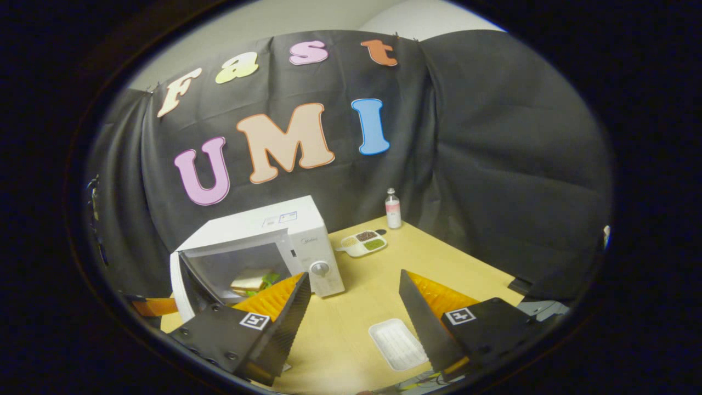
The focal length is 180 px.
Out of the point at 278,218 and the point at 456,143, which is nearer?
the point at 278,218

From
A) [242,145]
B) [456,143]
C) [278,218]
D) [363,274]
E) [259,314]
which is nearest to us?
[259,314]

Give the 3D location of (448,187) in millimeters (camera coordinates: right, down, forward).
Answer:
(558, -95, 877)

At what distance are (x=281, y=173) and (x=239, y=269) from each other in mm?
462

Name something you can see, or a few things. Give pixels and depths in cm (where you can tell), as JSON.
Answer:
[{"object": "white tray", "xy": [395, 344]}, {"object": "bottle", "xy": [392, 208], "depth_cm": 71.2}, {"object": "divided dish", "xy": [362, 242], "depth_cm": 68.2}, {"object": "dial", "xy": [320, 268], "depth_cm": 37.0}]

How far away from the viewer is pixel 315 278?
38.1cm

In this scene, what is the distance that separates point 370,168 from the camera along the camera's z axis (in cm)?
79.5

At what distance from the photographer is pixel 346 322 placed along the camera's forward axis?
33.1 cm

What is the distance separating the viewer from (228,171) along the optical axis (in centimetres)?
58.7

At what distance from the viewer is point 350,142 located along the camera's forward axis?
0.720m

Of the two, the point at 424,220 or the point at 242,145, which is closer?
the point at 242,145

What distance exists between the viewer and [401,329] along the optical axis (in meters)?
0.277

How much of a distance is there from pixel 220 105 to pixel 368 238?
0.933 m

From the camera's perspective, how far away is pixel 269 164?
2.088 feet

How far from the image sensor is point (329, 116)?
65.0cm

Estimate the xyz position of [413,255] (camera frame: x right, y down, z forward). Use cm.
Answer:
(21.8, 20.5, 54.9)

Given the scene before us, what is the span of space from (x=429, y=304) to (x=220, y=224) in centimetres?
59.6

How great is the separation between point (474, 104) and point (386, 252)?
86.9 centimetres
